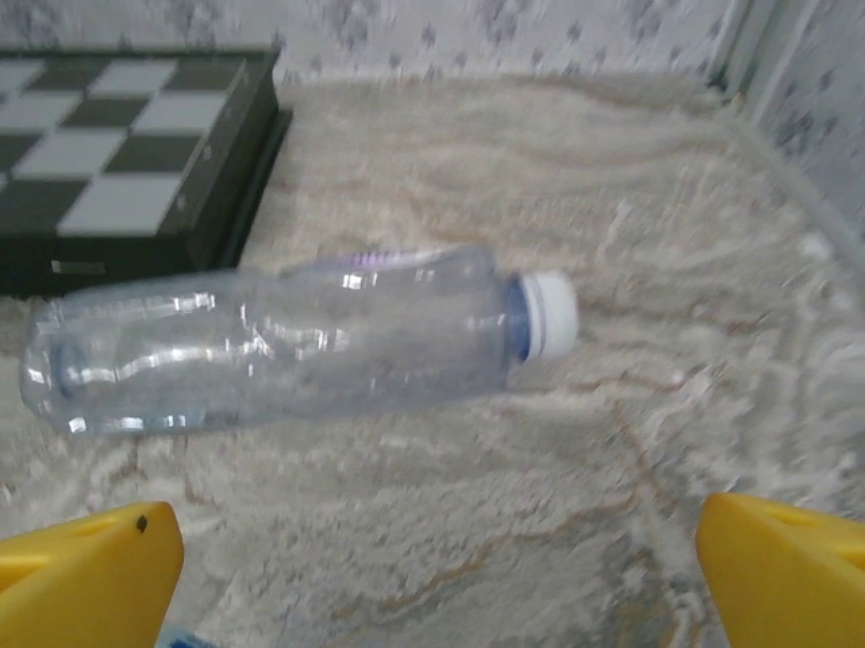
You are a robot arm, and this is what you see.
Which way should the camera pan to bring the checkerboard seen at (122, 149) to the centre of the view, right or left? Answer: Left.
Facing the same way as the lens, would the white-cap bottle seen at (284, 336) be off to your left or right? Answer: Left.
If something struck the white-cap bottle seen at (284, 336) on its right as seen in the photo, would the white-cap bottle seen at (284, 336) move toward the edge or the middle of the frame? Answer: The edge.
